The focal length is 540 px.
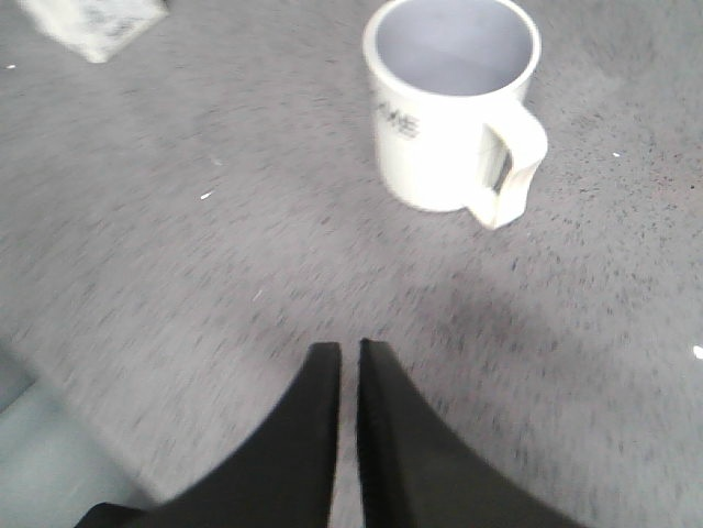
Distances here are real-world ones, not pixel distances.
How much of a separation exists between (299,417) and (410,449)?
0.019 meters

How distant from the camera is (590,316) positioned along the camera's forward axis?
298 millimetres

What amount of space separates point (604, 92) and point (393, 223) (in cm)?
18.5

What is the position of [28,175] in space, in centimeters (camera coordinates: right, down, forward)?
(-21.7, -5.1, 37.0)

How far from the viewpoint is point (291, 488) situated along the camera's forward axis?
2.52 inches

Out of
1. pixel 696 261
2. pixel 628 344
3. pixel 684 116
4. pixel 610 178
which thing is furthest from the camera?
pixel 684 116

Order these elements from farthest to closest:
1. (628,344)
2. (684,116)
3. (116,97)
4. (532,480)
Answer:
(116,97) → (684,116) → (628,344) → (532,480)

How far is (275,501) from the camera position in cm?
6.1

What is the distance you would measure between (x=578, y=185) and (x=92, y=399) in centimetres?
31.4

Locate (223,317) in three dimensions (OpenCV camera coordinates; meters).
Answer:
(-0.072, 0.038, 0.311)

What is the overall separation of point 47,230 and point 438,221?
0.250 m

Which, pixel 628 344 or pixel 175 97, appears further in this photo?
pixel 175 97

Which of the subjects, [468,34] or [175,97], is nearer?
[468,34]

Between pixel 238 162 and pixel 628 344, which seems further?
pixel 238 162

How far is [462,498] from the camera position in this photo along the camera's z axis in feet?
0.194

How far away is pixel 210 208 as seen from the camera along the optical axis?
350 millimetres

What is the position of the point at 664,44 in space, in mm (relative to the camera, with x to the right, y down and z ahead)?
(235, -154, 406)

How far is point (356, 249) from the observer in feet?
1.083

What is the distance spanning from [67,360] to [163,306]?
59 millimetres

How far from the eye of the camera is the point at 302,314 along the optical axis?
0.309 meters

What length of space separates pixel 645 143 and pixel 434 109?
7.13 inches

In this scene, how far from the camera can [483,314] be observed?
0.995 ft

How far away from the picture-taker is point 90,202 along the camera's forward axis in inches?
14.08
